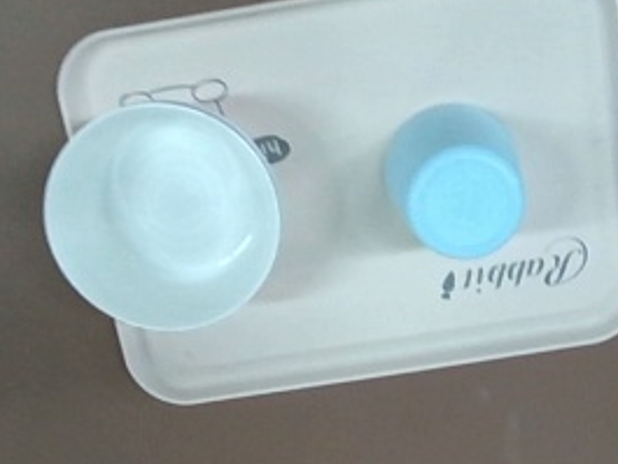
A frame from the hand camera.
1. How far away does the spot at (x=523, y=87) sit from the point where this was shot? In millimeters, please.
489 mm
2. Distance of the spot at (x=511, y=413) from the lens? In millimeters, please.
542 mm
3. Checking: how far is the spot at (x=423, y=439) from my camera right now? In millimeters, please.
549 mm
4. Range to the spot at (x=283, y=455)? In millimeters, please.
556 mm
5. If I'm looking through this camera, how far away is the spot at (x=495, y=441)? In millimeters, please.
547 mm
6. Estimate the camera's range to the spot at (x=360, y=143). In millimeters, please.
503 mm
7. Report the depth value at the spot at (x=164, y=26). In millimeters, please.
492 mm
